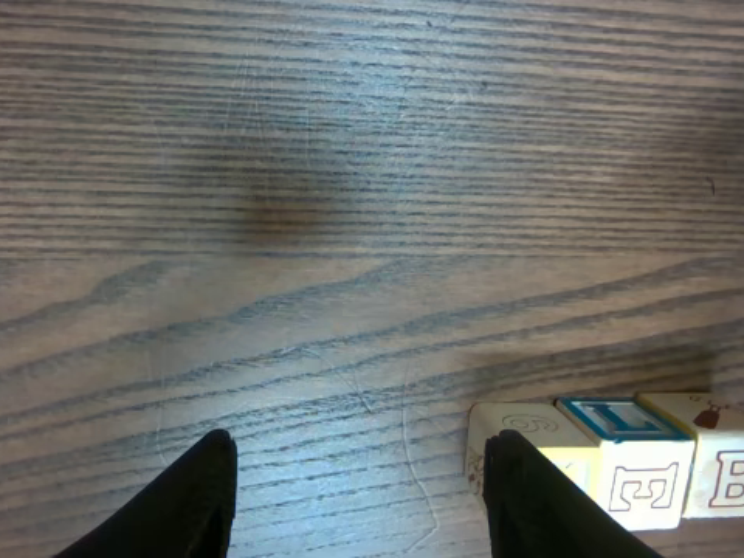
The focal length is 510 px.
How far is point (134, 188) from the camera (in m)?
0.147
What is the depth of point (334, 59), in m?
0.146
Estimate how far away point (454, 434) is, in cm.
17.3
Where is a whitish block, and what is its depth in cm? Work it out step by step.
Location: (738, 458)
Edges: (712, 396), (712, 516)
Span in pixels = 516 - 396 = 120 px
Physical span ≈ 3.9 cm
Distance = focal length × physical span / span in pixels = 510 × 3.9 / 120 = 16.6 cm
